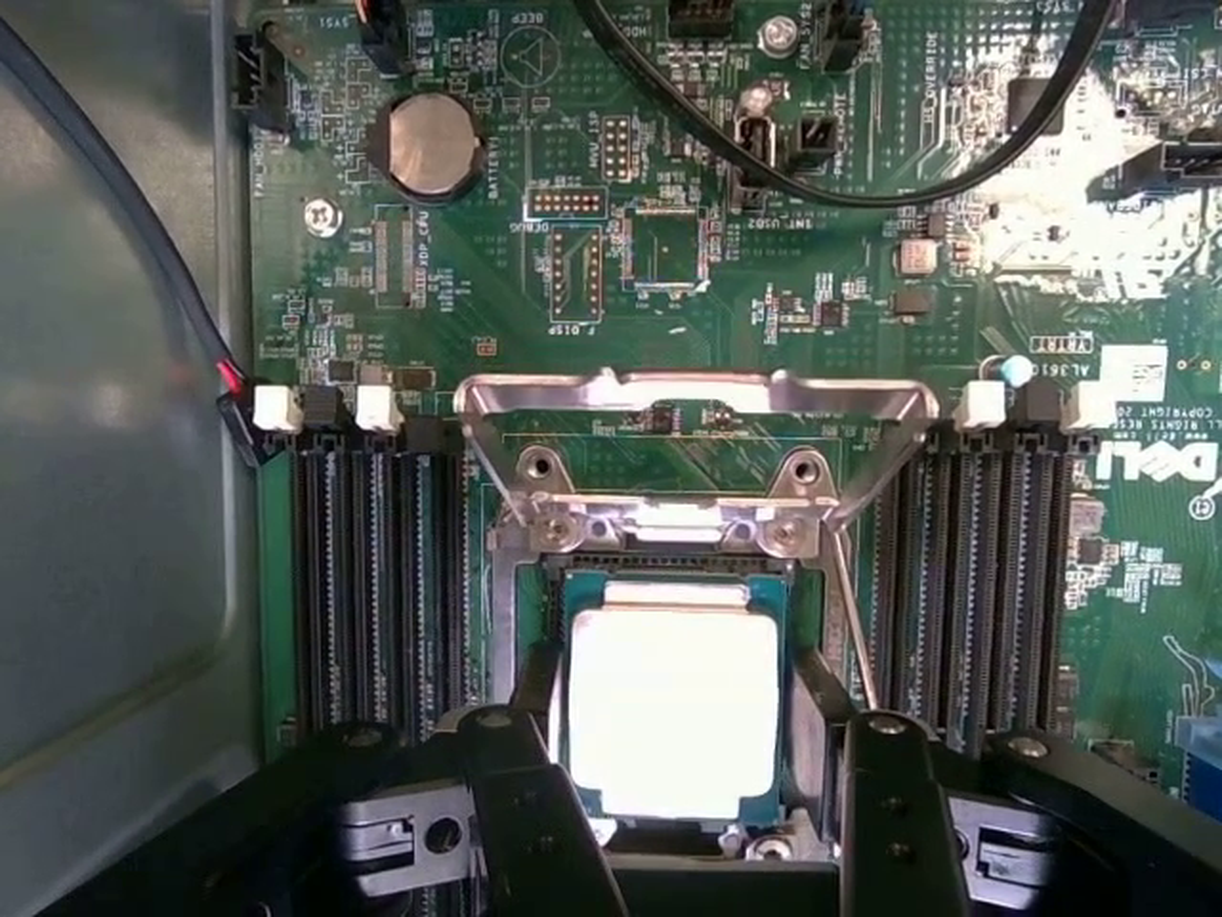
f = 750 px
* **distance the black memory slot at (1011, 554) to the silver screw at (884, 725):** 6.7 cm
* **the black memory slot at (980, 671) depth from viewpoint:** 15.8 cm
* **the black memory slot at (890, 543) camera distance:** 15.7 cm
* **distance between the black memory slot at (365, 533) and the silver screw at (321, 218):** 6.8 cm
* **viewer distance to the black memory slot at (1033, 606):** 15.6 cm
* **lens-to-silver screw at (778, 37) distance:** 15.2 cm
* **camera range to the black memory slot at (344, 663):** 16.6 cm
